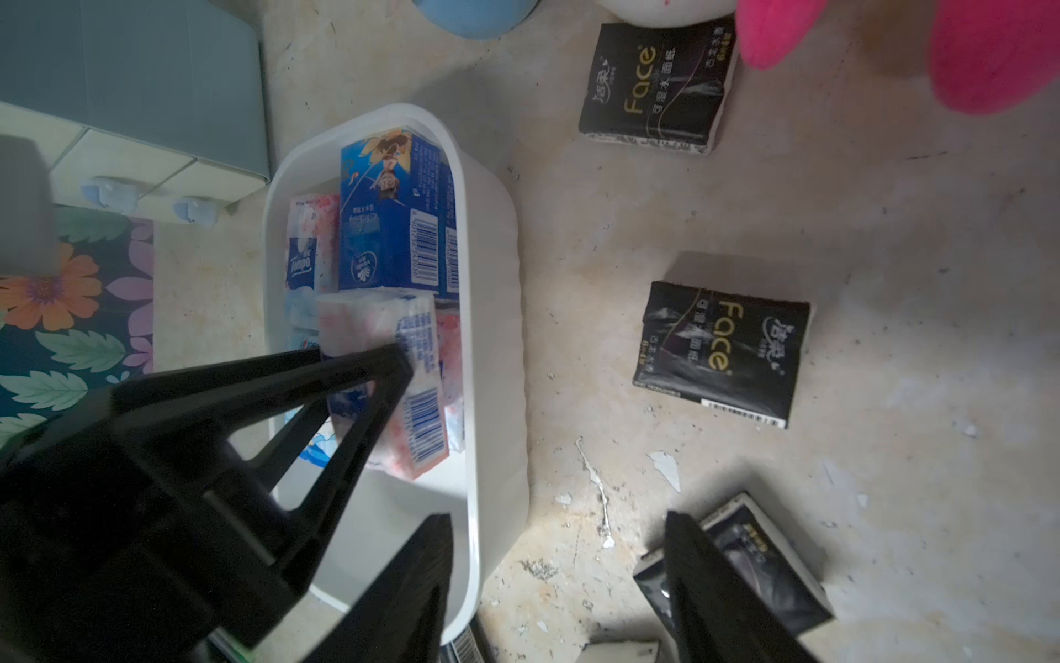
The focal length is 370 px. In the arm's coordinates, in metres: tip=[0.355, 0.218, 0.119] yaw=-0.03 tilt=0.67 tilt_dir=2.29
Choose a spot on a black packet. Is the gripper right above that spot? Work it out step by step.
Black packet: at (719, 343)
Going straight down, the gripper lands at: (642, 435)
Error right in the picture ≈ 0.036 m
Error up in the picture ≈ 0.045 m
Picture right, in the arm's axes = (cos(yaw), sin(yaw)) = (cos(-0.03), sin(-0.03)) = (1.000, -0.030)
Picture up, in the arm's axes = (-sin(yaw), cos(yaw)) = (0.030, 1.000)
Move = error right × picture right + error up × picture up = 0.036 × (1.000, -0.030) + 0.045 × (0.030, 1.000) = (0.037, 0.044) m
New position = tip + move = (0.355, 0.218) + (0.037, 0.044) = (0.392, 0.262) m
Distance to move = √(0.037² + 0.044²) = 0.057 m
Lined up (within 0.02 m)? 0.057 ≥ 0.02, so no
